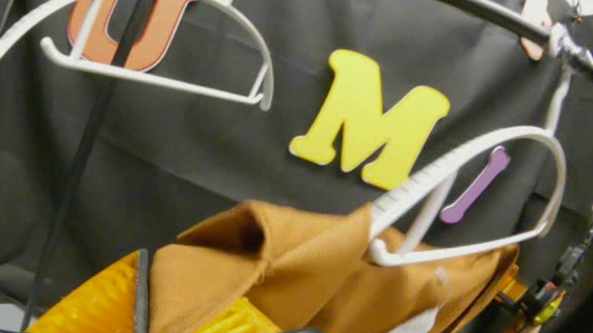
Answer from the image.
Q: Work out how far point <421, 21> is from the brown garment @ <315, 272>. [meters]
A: 0.748 meters.
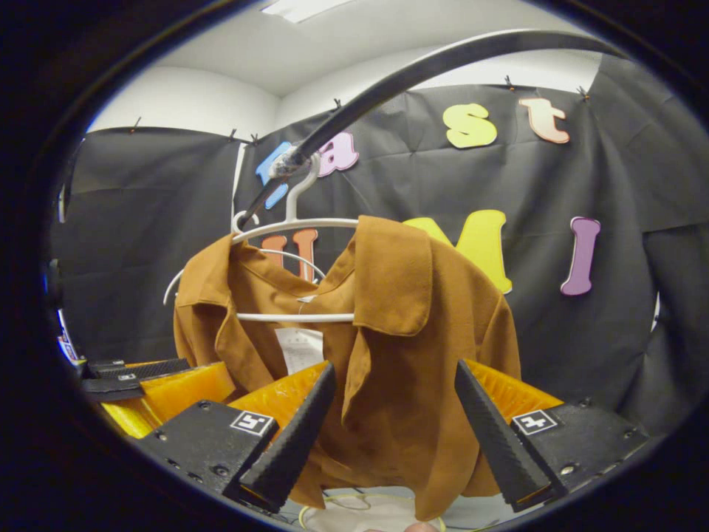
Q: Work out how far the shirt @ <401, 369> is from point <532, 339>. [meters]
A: 0.680 meters.
